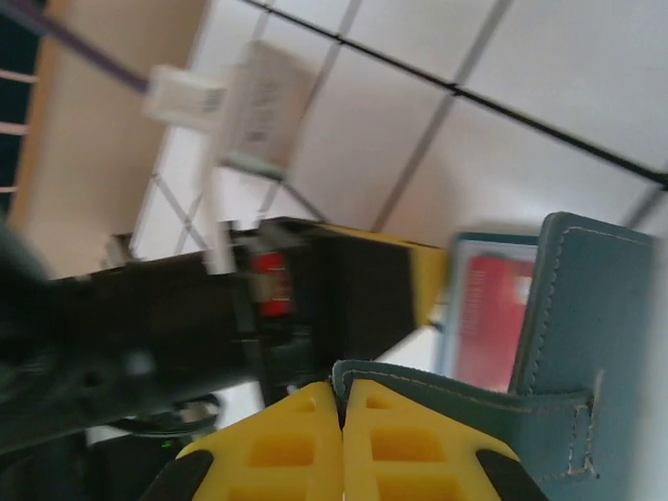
the teal wallet near (585,303) range from camera = 0.118 metres
the point at (135,44) camera distance = 0.441 metres
the point at (294,267) range from camera = 0.129 metres
the point at (563,154) z-depth = 0.166 metres
